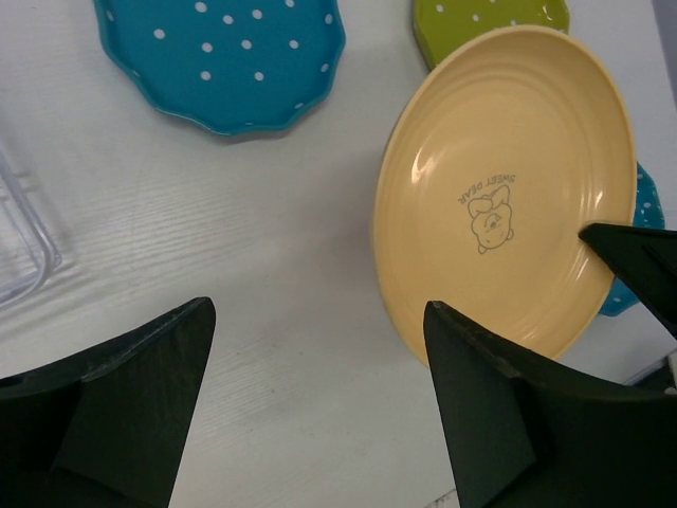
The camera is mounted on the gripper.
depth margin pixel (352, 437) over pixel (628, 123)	0.132 metres
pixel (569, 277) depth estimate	0.279 metres
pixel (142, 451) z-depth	0.095 metres
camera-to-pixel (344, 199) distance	0.380 metres
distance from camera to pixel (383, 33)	0.396 metres
